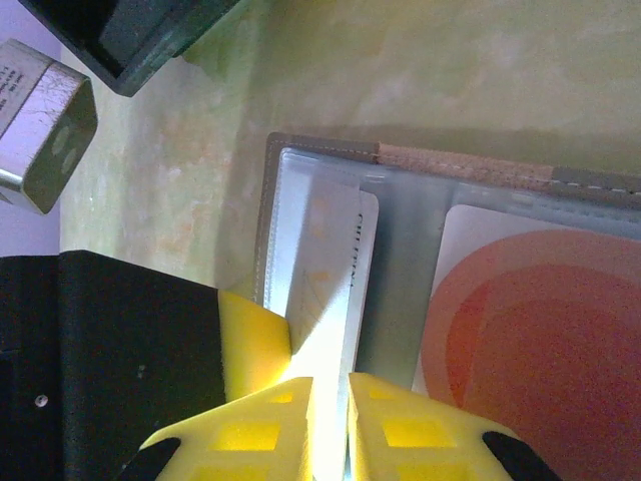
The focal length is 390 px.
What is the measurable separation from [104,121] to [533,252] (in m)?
0.375

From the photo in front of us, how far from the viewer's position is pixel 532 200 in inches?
3.14

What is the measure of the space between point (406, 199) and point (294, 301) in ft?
0.182

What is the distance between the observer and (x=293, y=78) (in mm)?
144

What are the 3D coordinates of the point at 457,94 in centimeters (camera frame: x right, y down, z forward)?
(3.3, -3.6, 9.6)

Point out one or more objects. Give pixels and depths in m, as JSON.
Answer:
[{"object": "flat grey stitched card holder", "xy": [401, 251], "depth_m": 0.105}, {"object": "large red-orange disc", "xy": [541, 341], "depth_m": 0.077}, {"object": "pale white credit card", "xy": [321, 271], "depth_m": 0.125}, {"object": "mottled beige-green tabletop", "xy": [421, 70], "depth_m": 0.103}]

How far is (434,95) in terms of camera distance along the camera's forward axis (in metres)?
0.100

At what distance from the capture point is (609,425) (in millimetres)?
71

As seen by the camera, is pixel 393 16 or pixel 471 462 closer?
pixel 471 462

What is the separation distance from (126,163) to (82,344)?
0.247 m

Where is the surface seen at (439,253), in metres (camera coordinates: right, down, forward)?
(0.028, 0.003, 0.095)

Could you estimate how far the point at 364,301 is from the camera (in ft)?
0.366

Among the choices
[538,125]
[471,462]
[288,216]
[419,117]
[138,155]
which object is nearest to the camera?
[471,462]

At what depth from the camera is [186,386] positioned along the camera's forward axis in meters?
0.095

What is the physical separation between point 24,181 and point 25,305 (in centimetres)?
4.8

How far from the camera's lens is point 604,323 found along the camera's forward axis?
7.0 cm

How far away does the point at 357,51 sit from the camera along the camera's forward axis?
120 mm

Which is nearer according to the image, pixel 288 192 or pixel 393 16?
pixel 393 16
